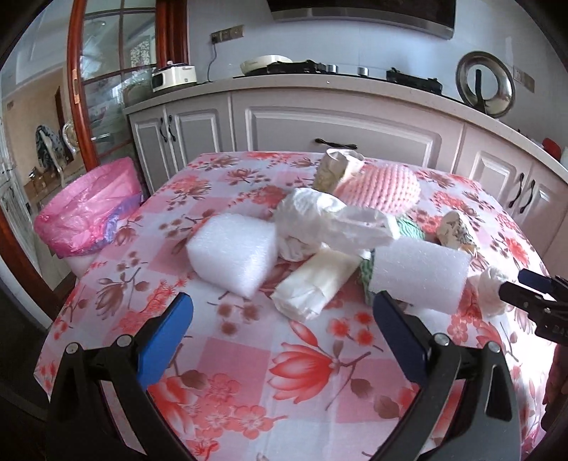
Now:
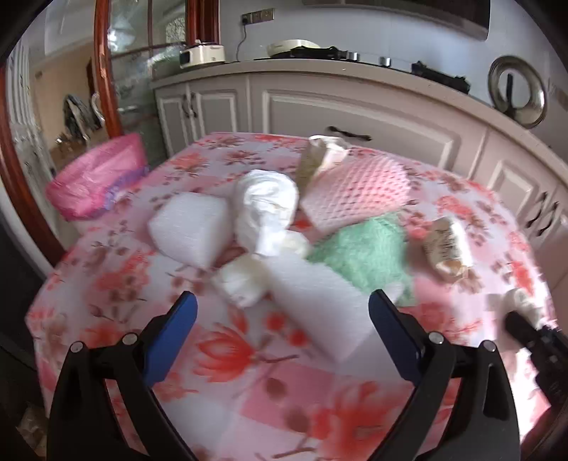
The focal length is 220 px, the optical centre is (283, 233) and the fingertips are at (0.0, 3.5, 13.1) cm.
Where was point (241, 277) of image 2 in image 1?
[304, 291]
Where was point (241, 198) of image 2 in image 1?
[295, 216]
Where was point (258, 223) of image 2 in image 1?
[315, 237]
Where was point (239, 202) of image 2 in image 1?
[289, 220]
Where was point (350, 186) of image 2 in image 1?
[378, 194]
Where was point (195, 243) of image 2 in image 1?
[247, 263]
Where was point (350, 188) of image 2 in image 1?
[378, 195]
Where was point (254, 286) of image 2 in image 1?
[317, 297]
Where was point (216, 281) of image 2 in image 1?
[281, 300]
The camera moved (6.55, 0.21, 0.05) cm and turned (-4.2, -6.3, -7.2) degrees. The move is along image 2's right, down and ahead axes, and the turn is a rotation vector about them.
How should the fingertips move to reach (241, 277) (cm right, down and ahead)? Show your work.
Same point in image 1: (304, 291)
Lens distortion: small
Without the rotation = (304, 291) rotated by (4.2, 6.3, 7.2) degrees = (322, 278)
Shift in x = 322 - 241 = 81 px
Pixels from centre = 322 - 283 = 39 px
Depth = (focal length · move right - pixels from centre · move ahead) / shift = (220 · 6.55 - 39 · 0.05) / 81 = (1441 - 1.95) / 81 = 1439.05 / 81 = 17.8 cm
Right of the camera ≈ -3.5 cm
Down from the camera ≈ 3.7 cm
Offset = (right, down, depth) - fingertips = (-3.5, 3.7, 17.8) - (0.0, 3.5, 13.1) = (-3.5, 0.2, 4.7) cm
Between the fingers? no
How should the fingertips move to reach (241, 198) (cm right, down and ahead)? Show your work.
Same point in image 1: (295, 216)
Lens distortion: small
Without the rotation = (295, 216) rotated by (4.2, 6.3, 7.2) degrees = (323, 203)
Shift in x = 323 - 241 = 82 px
Pixels from centre = 323 - 283 = 40 px
Depth = (focal length · move right - pixels from centre · move ahead) / shift = (220 · 6.55 - 40 · 0.05) / 82 = (1441 - 2) / 82 = 1439 / 82 = 17.5 cm
Right of the camera ≈ -3.5 cm
Down from the camera ≈ -2.9 cm
Offset = (right, down, depth) - fingertips = (-3.5, -2.9, 17.5) - (0.0, 3.5, 13.1) = (-3.5, -6.4, 4.4) cm
Between the fingers? no
